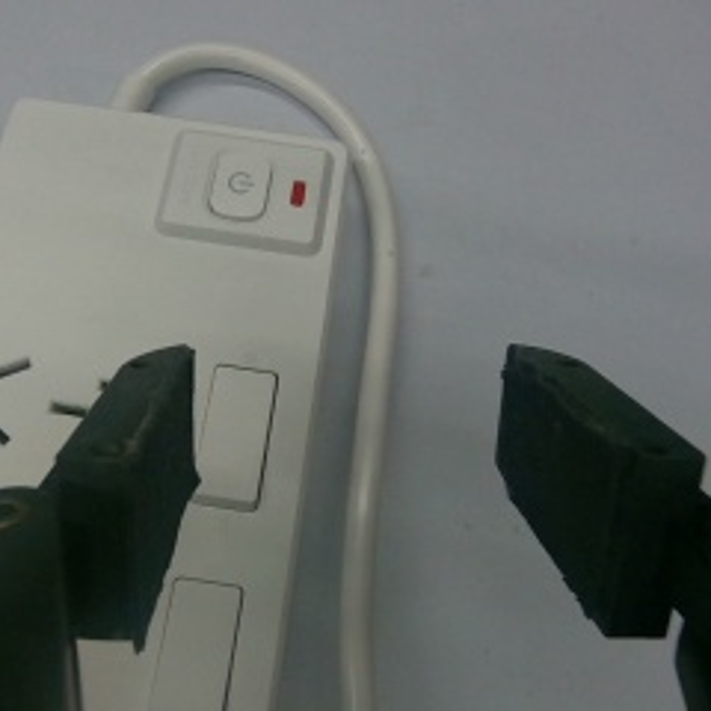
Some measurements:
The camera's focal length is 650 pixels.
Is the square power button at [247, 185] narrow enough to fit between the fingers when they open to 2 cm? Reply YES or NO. NO
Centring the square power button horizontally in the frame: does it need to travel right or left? Right
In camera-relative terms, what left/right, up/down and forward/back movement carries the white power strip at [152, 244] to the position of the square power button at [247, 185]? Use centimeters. 2.1 cm to the right, 1.4 cm up, 0.3 cm forward
